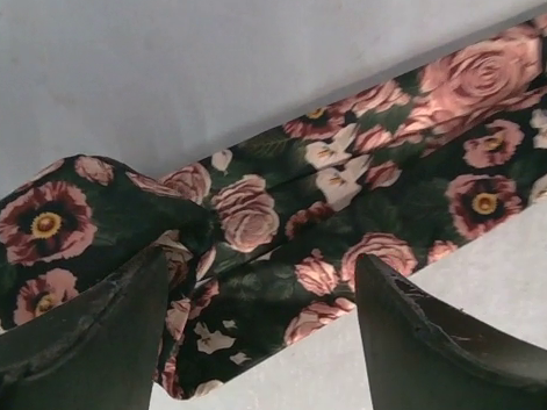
The depth at the spot at (15,9) is 5.6 inches.
The photo places the spot at (499,27) at a depth of 6.3 inches.
The distance between the camera and the spot at (381,71) comes out to 6.3 inches.
From the lens, the spot at (44,329) is about 3.4 inches away.
Measured from the camera, the farther of the spot at (7,43) and the spot at (86,256) is the spot at (7,43).
The depth of the spot at (188,265) is 5.5 inches.
The estimated distance from the spot at (499,27) to the spot at (7,43) is 6.0 inches.
